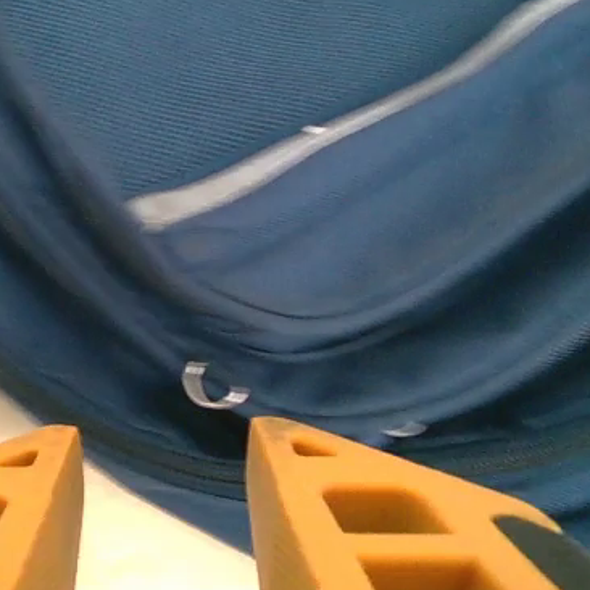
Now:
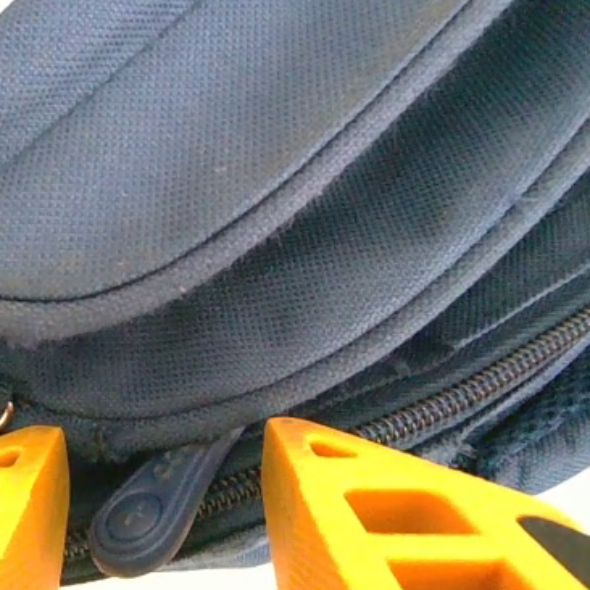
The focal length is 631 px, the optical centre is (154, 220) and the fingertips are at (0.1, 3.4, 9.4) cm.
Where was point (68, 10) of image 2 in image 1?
[308, 180]
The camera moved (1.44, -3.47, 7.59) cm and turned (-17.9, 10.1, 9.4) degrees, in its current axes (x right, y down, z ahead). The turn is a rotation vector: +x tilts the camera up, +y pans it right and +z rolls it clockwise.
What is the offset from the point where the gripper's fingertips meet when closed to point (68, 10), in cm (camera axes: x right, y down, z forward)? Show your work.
Same point in image 1: (308, 180)
Lens distortion: small
With the camera's turn undone = (308, 180) rotated by (17.9, -10.1, -9.4) degrees = (175, -42)
Parallax in x = 175 - 68 = 107 px
Pixels from centre = 175 - 154 = 21 px
Depth = (focal length * move right - pixels from centre * move ahead) / parallax = (631 * 1.44 - 21 * 7.59) / 107 = (908.64 - 159.39) / 107 = 749.25 / 107 = 7.0 cm
Right of the camera = (x - centre x) * depth / focal length = (68 - 154) * 7.0 / 631 = -1.0 cm
Down from the camera = (y - centre y) * depth / focal length = (10 - 220) * 7.0 / 631 = -2.3 cm
From the fingertips = (right, down, depth) - fingertips = (-1.0, -2.3, 7.0) - (0.1, 3.4, 9.4) = (-1.1, -5.7, -2.4) cm
Between the fingers? no
